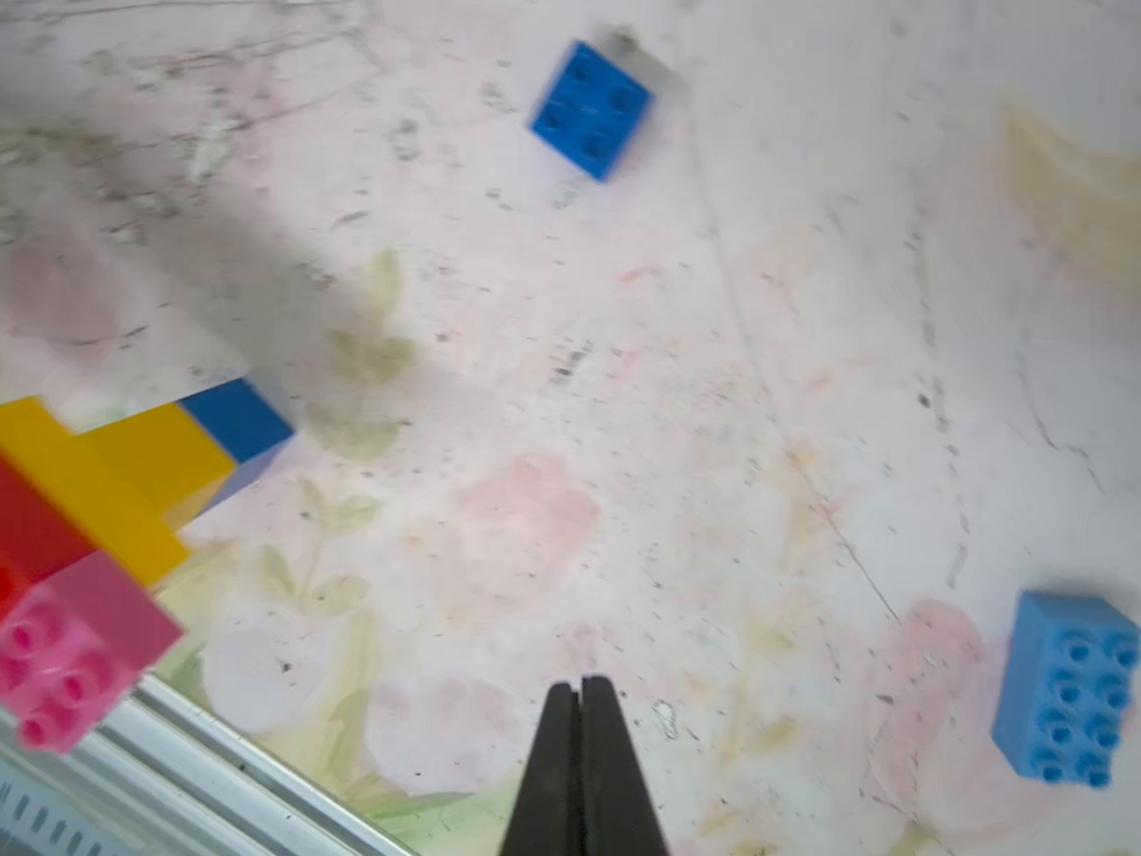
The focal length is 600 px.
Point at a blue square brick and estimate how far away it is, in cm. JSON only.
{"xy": [1078, 639], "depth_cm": 21.4}
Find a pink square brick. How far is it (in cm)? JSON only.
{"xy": [87, 632], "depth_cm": 14.5}
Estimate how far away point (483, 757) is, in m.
0.279
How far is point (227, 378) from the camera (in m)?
0.254
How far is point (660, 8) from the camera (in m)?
0.209
